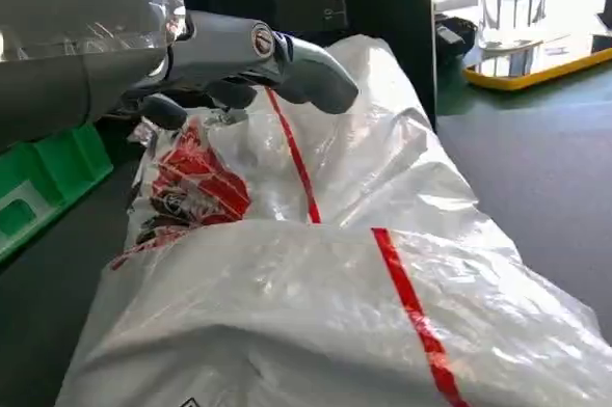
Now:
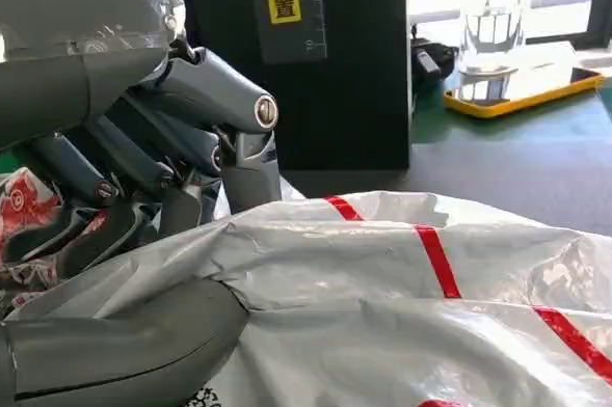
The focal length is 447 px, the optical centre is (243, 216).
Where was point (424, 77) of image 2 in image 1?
[443, 53]
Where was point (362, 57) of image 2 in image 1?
[384, 23]
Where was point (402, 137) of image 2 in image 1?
[428, 105]
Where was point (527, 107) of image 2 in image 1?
[552, 78]
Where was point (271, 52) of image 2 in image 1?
[288, 22]
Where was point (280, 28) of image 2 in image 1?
out of view
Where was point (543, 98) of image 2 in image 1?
[570, 67]
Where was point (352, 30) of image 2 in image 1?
out of view
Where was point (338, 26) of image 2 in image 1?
out of view
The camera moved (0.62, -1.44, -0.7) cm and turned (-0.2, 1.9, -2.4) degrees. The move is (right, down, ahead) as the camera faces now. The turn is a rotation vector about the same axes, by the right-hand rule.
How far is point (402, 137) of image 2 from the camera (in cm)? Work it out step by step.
In image 1: (428, 105)
Lens distortion: small
Corrected for the turn = (428, 105) rotated by (0.2, -1.9, 2.4) degrees = (415, 112)
Parallax in y = 112 − 137 = -25 px
Pixels from centre = 112 − 216 = -104 px
Depth = (focal length × move down − pixels from centre × move ahead) ÷ parallax = (447 × (-1.44) − (-104) × (-0.7)) ÷ (-25) = (-643.68 − 72.8) ÷ (-25) = -716.48 ÷ (-25) = 28.7 cm
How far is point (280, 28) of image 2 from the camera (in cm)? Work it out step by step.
In image 1: out of view, so can't triangulate
Depth by eye ≈ 26.9 cm
